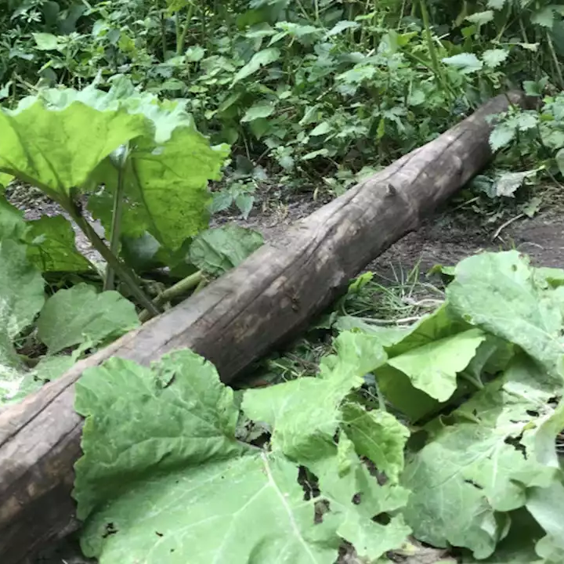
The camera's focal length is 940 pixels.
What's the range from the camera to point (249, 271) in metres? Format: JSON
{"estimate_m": 1.5}
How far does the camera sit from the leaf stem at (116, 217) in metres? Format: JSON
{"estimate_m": 1.5}
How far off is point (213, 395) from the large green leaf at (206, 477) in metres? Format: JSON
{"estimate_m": 0.1}
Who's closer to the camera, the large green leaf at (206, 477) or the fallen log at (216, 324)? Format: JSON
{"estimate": "large green leaf"}
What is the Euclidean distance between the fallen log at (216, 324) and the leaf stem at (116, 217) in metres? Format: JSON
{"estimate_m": 0.3}
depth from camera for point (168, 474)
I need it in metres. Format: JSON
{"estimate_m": 1.2}
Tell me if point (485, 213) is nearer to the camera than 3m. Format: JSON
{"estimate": true}
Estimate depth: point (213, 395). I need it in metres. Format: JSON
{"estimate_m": 1.2}
